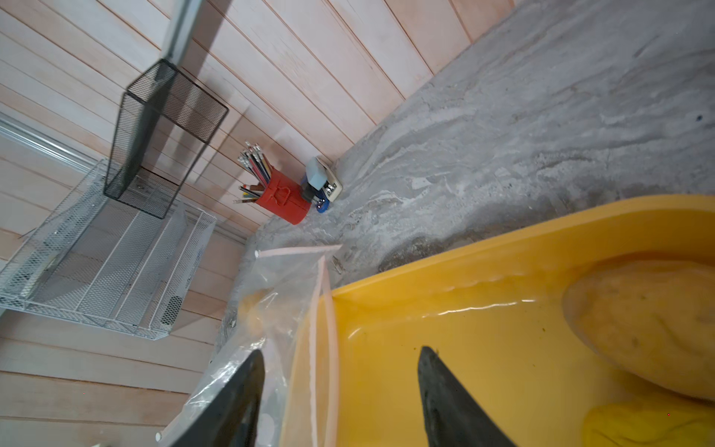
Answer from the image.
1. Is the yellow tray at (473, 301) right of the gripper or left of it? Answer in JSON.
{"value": "right"}
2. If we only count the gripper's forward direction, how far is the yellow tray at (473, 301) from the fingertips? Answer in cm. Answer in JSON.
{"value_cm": 12.4}
